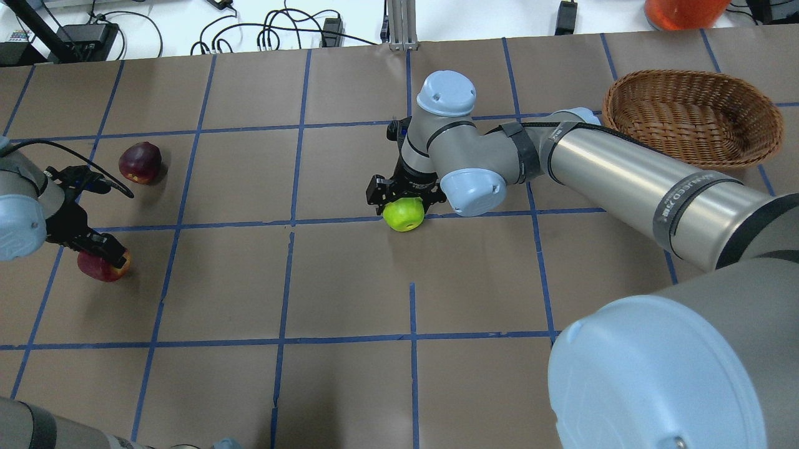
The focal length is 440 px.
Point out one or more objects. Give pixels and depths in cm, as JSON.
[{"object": "aluminium frame post", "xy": [401, 14], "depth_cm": 97.3}]
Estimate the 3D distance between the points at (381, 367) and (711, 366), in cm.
62.5
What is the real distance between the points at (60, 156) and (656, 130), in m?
1.316
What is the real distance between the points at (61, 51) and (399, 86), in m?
0.962
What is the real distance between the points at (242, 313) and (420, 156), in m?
0.456
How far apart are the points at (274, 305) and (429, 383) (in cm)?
32.2
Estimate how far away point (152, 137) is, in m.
0.999
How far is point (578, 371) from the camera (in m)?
0.246
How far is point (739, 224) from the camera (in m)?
0.311
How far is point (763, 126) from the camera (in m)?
0.877
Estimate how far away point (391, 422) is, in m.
0.727
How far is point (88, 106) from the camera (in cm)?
105.6
